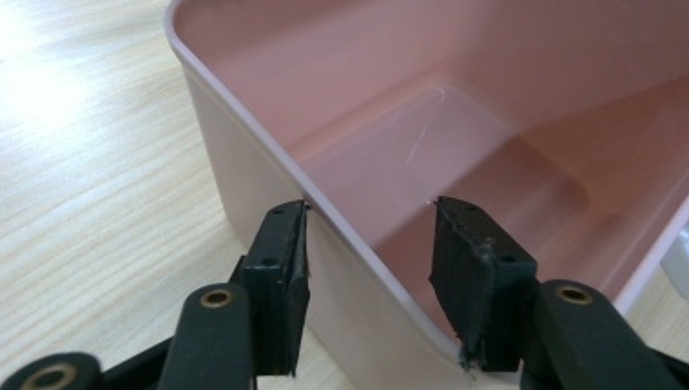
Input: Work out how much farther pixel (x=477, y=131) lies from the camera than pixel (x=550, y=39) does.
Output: ~4.3 centimetres
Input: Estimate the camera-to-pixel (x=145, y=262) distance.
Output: ~21.0 centimetres
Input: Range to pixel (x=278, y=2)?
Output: ~18.5 centimetres
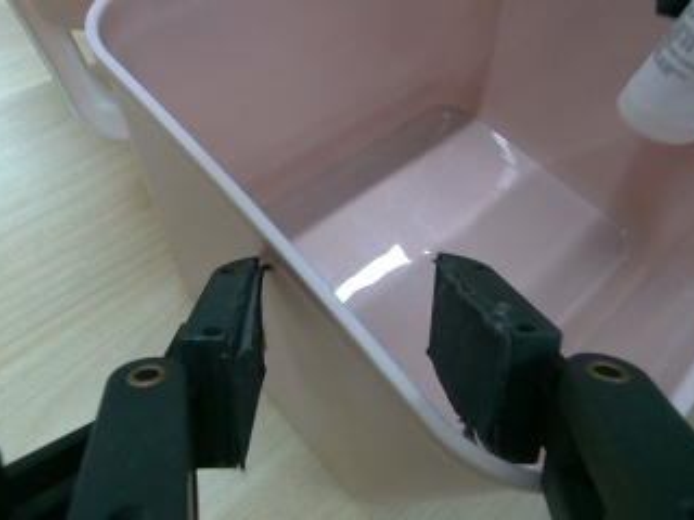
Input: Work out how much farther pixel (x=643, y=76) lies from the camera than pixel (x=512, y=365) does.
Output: ~9.8 centimetres
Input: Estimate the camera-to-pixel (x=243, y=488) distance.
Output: ~17.7 centimetres
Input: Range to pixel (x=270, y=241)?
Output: ~8.5 centimetres
